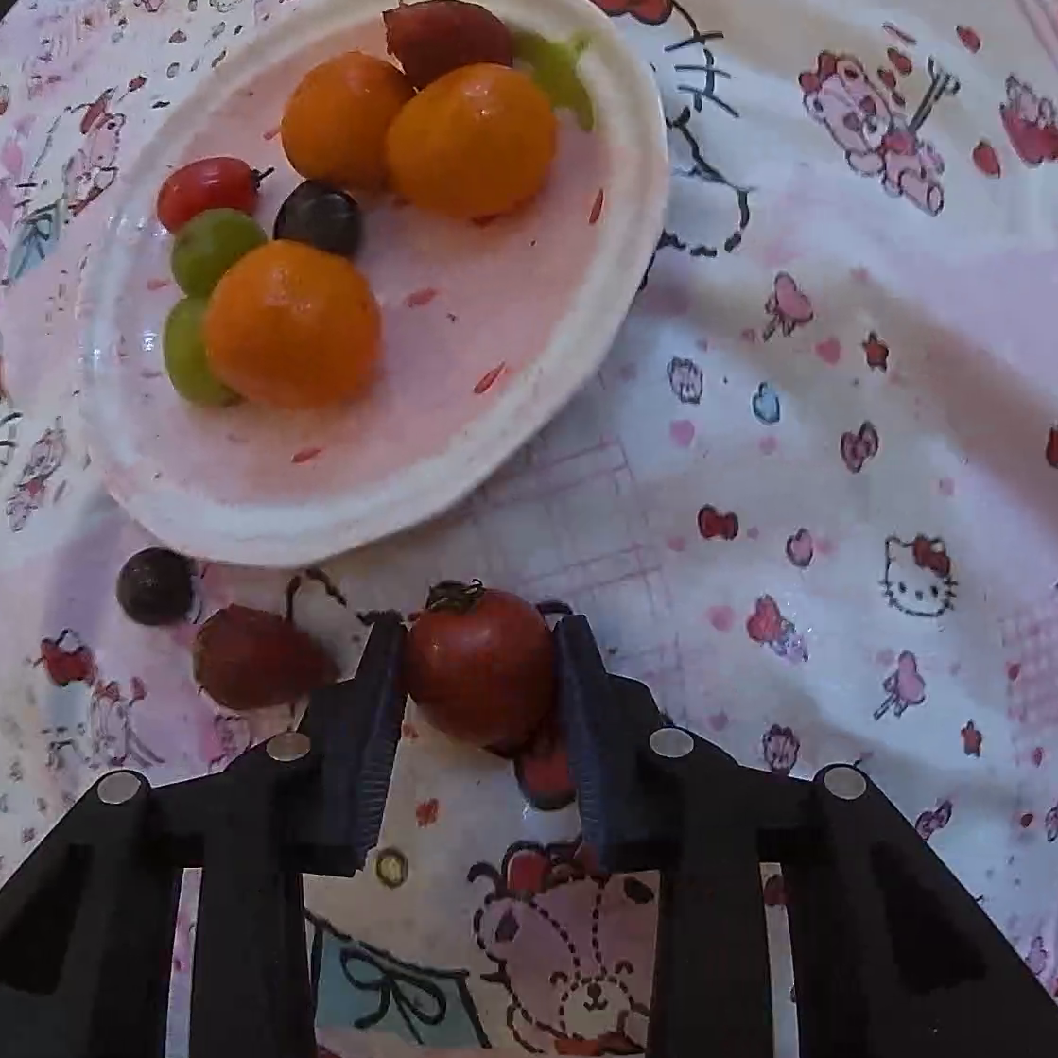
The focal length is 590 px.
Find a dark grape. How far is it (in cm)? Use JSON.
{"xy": [155, 586], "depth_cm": 15.2}
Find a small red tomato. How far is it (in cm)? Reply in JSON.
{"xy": [207, 187], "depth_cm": 15.9}
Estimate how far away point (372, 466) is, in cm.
13.9
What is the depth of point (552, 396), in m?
0.11
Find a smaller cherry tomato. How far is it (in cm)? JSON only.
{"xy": [481, 662], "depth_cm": 10.5}
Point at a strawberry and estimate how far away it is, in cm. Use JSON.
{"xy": [448, 41], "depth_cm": 12.2}
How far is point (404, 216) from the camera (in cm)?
15.3
